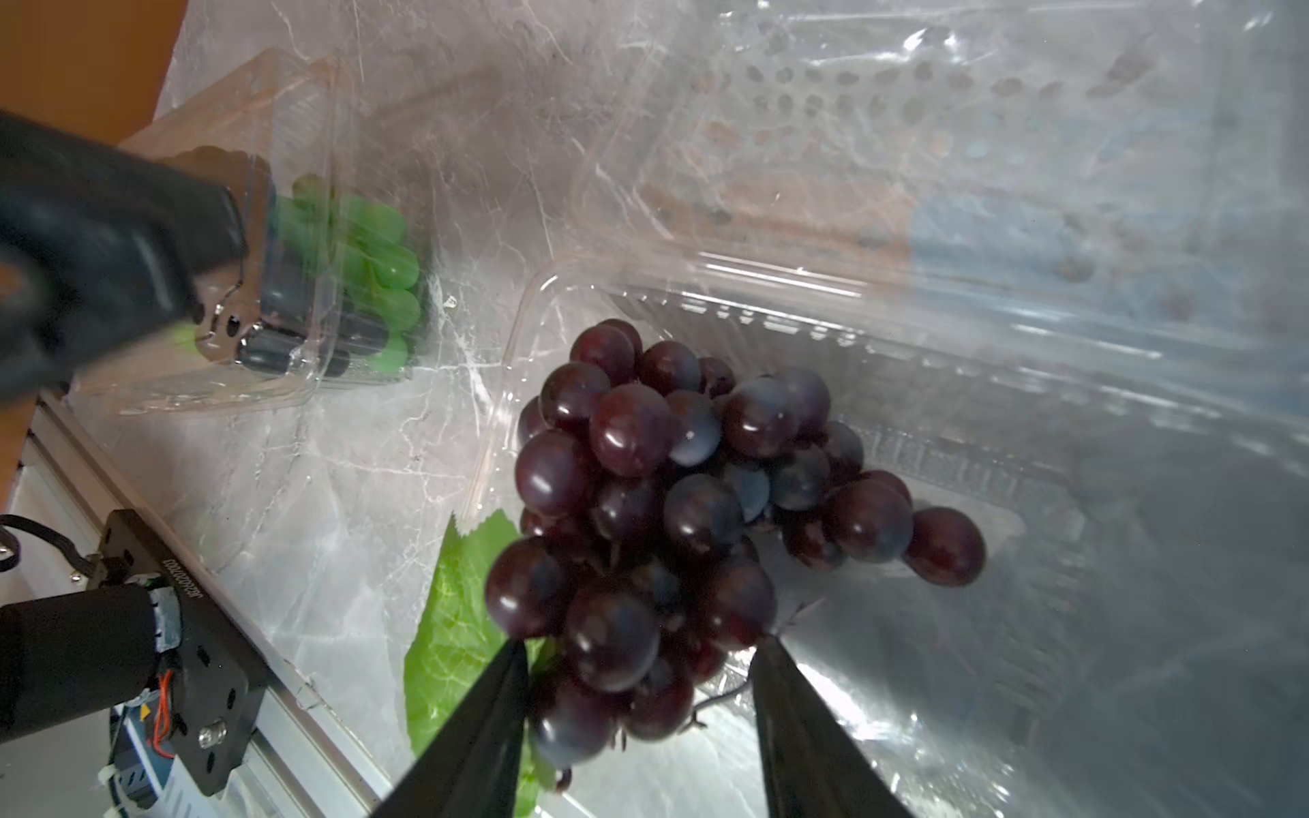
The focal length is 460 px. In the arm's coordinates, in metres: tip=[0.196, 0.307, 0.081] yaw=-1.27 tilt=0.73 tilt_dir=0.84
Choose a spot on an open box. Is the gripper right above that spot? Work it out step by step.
Open box: pixel (1063, 602)
Spot straight below the gripper: (643, 661)
Offset right in the image ≈ 0.091 m
Offset up in the image ≈ 0.005 m
Image right, in the arm's axes = (cos(yaw), sin(yaw)) = (cos(-1.27), sin(-1.27)) = (0.296, -0.955)
Image up, in the arm's axes = (-sin(yaw), cos(yaw)) = (0.955, 0.296)
Move = offset right · image right + offset up · image up = 0.091 · (0.296, -0.955) + 0.005 · (0.955, 0.296) = (0.032, -0.085) m
Goal = tip + move = (0.196, 0.307) + (0.032, -0.085) = (0.228, 0.222) m
Distance to move = √(0.032² + (-0.085)²) = 0.091 m
Lined up (within 0.02 m)? 0.091 ≥ 0.02, so no
